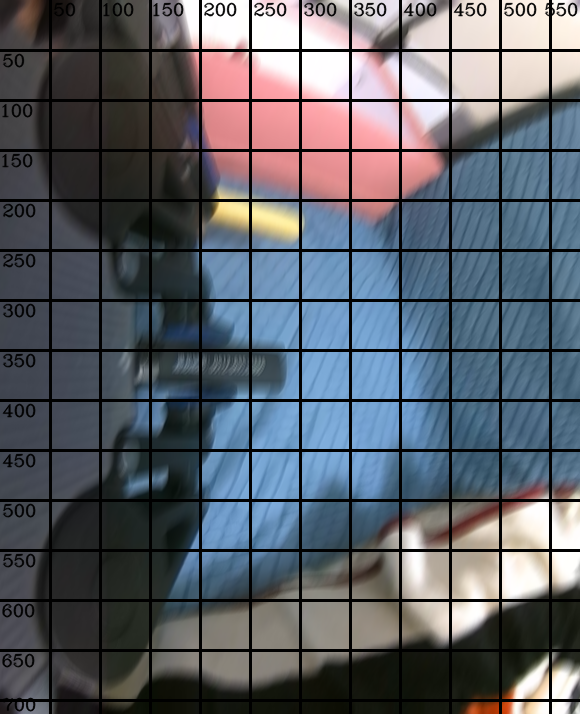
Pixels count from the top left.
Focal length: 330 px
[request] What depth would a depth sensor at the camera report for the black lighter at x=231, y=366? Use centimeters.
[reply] Around 14.9 cm.
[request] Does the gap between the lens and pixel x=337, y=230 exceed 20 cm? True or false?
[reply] True.
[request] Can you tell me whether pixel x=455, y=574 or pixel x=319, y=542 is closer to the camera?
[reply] Pixel x=455, y=574.
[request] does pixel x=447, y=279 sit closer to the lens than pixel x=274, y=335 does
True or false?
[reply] False.
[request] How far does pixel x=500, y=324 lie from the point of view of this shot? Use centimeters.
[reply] Around 29.5 cm.
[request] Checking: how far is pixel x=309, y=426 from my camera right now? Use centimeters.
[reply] Around 26.8 cm.
